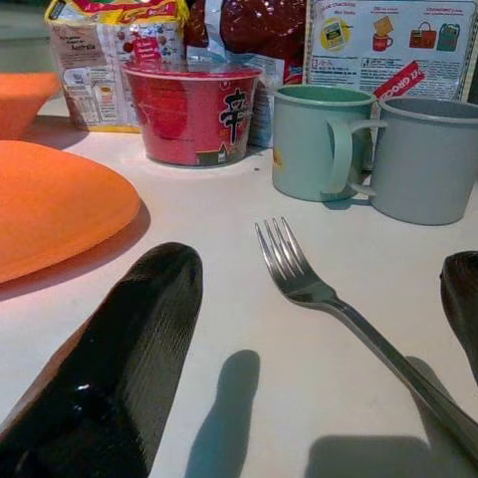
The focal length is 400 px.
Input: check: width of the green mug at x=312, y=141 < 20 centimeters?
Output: yes
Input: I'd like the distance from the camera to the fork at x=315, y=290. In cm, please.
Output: 22.4 centimeters
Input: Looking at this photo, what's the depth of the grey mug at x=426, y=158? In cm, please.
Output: 28.7 centimeters
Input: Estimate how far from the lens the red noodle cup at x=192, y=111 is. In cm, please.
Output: 36.3 centimeters
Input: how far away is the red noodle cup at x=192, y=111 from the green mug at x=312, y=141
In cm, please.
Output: 12.2 centimeters
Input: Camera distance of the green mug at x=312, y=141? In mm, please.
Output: 313 millimeters
